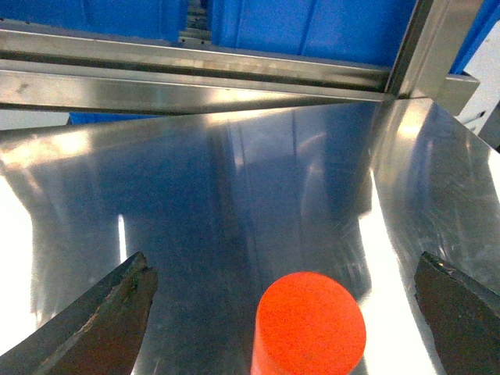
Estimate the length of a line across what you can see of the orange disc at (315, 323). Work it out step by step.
Physical span ≈ 4.5 cm
Endpoints: (256, 323), (363, 323)
Apparent span = 363 - 256 = 107 px
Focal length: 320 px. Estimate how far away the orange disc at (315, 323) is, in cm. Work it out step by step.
Distance = focal length · physical span / apparent span = 320 · 4.5 / 107 = 13.5 cm
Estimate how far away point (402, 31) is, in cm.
48.3
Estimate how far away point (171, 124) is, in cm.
39.9
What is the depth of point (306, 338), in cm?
12.8
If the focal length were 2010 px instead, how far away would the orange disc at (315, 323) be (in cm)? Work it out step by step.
Distance = focal length · physical span / apparent span = 2010 · 4.5 / 107 = 84.5 cm
